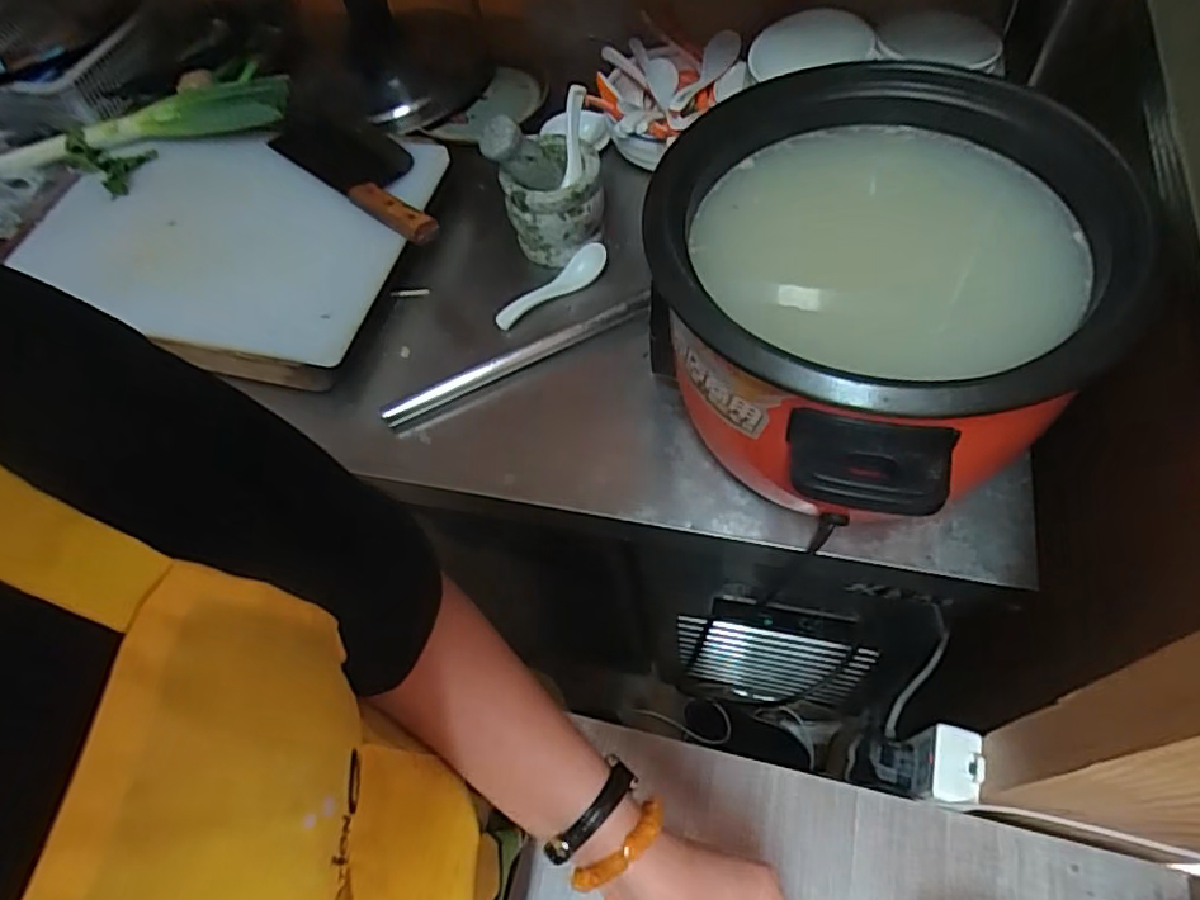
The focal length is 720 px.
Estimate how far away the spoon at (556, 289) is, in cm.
78.6
